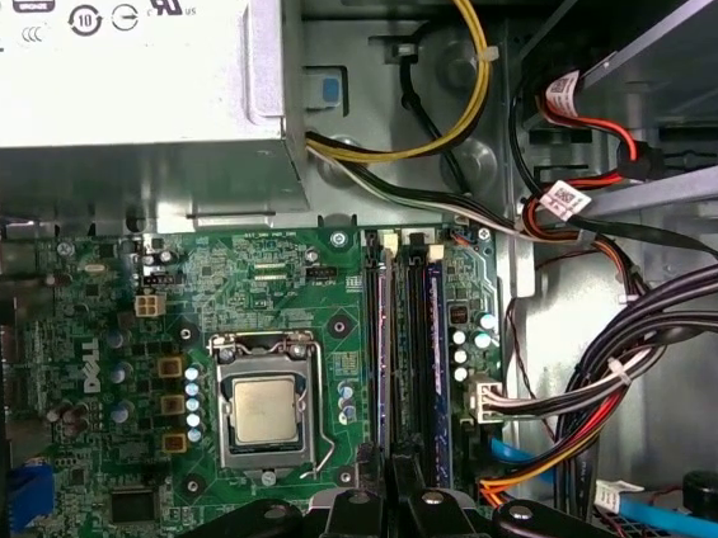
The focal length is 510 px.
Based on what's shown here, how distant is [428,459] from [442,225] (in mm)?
114

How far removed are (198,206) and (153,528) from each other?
161 millimetres

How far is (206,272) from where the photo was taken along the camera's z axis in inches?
9.72

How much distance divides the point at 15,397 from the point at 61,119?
0.636 ft

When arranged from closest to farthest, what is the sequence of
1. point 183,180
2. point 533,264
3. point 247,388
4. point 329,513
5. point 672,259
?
point 329,513 < point 183,180 < point 672,259 < point 247,388 < point 533,264

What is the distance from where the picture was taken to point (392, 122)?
0.263 m

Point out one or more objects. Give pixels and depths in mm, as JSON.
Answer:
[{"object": "processor socket", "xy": [266, 410], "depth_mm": 243}, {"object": "power supply", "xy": [117, 51], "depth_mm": 105}, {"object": "green motherboard", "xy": [270, 274], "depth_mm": 249}, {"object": "dark blue ram", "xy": [440, 381], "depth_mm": 231}]

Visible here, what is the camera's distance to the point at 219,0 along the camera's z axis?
10.6 cm

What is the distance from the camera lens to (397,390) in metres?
0.245

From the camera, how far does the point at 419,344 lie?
0.245 meters

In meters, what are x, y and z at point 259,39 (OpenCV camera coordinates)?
(-0.021, -0.049, 0.107)

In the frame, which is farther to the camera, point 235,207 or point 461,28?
point 461,28

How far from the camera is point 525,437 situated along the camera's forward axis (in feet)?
0.875

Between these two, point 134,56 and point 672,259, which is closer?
point 134,56

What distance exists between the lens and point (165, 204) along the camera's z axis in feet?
0.686

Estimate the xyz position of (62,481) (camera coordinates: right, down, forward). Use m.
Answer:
(-0.145, 0.104, 0.243)

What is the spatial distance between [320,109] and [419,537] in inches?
8.55

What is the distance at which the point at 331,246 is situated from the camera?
251 mm
